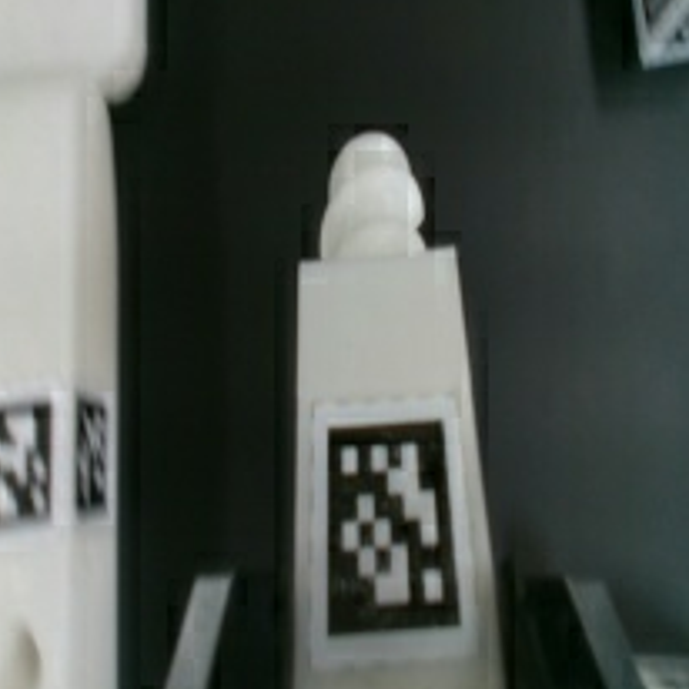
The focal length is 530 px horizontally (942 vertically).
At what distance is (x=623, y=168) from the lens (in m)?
0.186

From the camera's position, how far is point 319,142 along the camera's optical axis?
0.612 feet

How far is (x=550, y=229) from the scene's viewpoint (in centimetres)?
18.4

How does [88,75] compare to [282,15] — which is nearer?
[88,75]

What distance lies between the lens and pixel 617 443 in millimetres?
177

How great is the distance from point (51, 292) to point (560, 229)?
6.40 inches

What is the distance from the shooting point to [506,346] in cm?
18.0

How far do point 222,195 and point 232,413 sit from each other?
43 mm

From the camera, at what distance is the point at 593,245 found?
0.184 meters

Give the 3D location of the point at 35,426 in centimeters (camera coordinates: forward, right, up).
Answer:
(14.8, -8.5, -1.3)

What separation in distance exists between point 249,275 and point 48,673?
0.284ft

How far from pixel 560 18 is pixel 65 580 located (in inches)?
7.53

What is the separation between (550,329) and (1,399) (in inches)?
6.65

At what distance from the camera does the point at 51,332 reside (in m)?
0.151

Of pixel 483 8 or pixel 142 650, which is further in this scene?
pixel 483 8

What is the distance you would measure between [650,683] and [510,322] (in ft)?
0.259

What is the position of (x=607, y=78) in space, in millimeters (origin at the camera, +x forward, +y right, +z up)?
(190, 96, 54)

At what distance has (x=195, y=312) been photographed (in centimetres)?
18.1

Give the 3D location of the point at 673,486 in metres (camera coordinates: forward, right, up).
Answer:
(0.176, 0.111, -0.027)

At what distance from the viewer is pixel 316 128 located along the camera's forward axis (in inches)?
7.36
